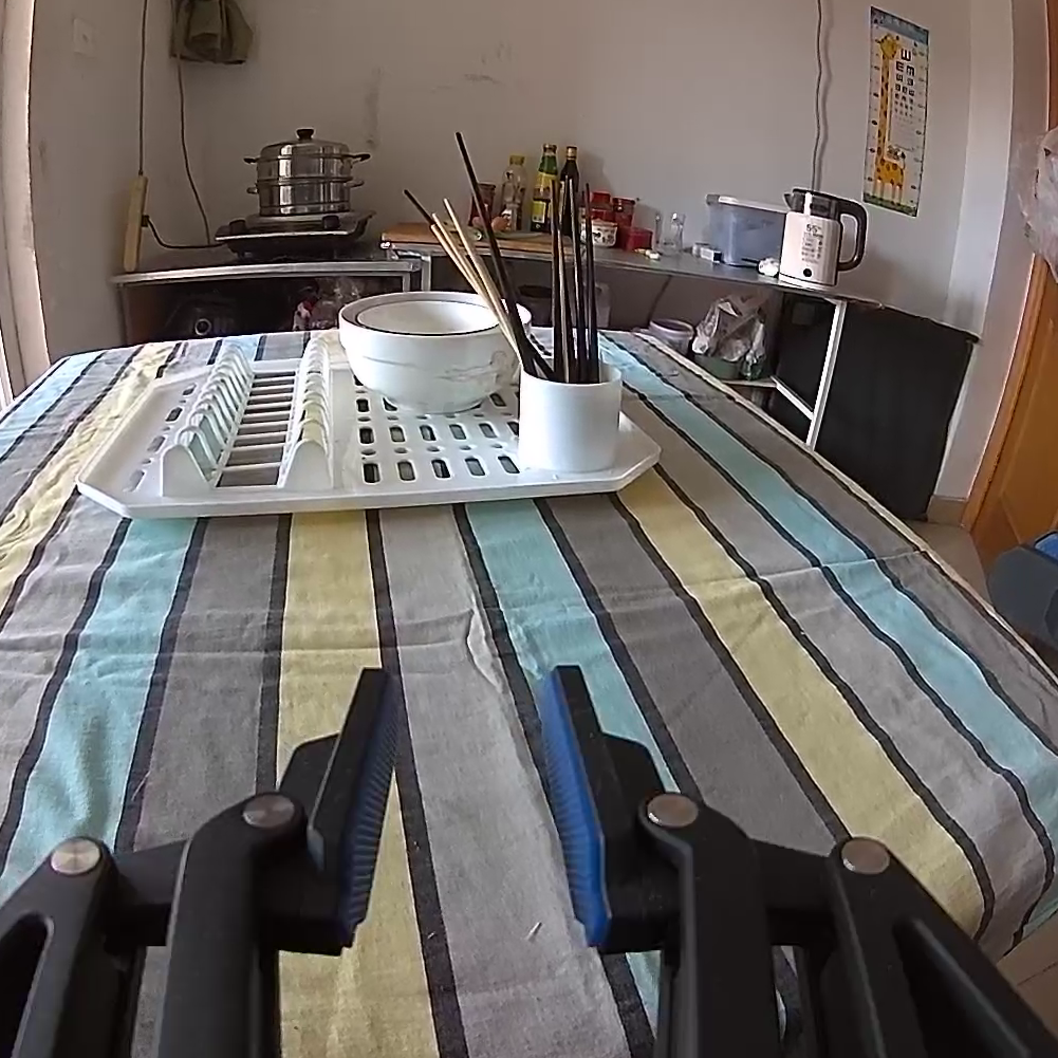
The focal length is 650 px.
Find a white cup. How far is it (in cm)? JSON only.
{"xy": [567, 428], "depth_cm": 40.3}
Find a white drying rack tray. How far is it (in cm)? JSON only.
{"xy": [231, 438], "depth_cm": 45.2}
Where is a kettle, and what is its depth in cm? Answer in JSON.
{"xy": [813, 233], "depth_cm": 123.8}
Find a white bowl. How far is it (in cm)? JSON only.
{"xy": [431, 352], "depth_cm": 44.9}
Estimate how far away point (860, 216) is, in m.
1.204
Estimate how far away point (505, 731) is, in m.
0.243
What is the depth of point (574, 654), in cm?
28.3
